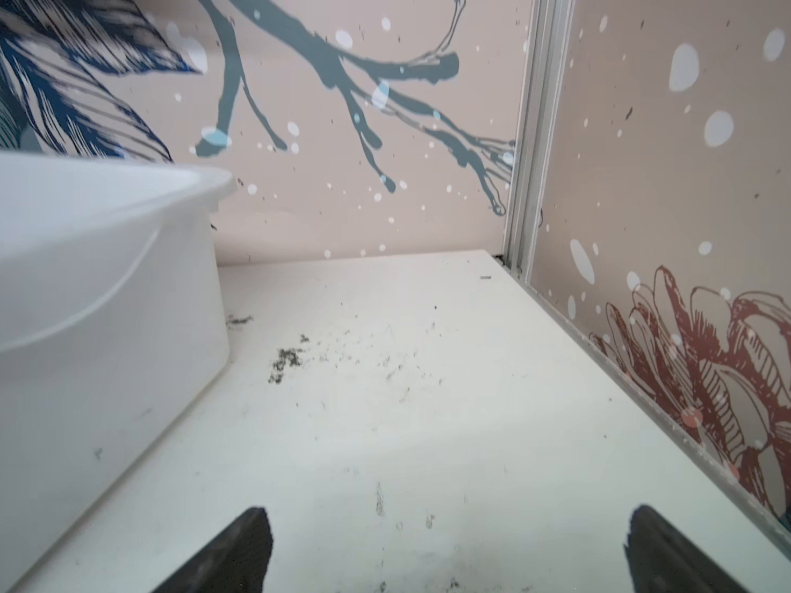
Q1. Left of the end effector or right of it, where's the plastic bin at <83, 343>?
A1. Left!

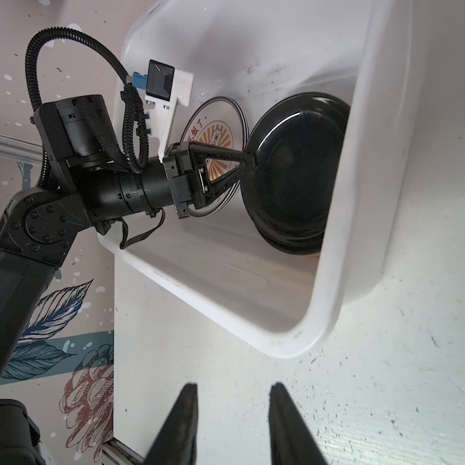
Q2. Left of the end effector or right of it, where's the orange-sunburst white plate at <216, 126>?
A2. Left!

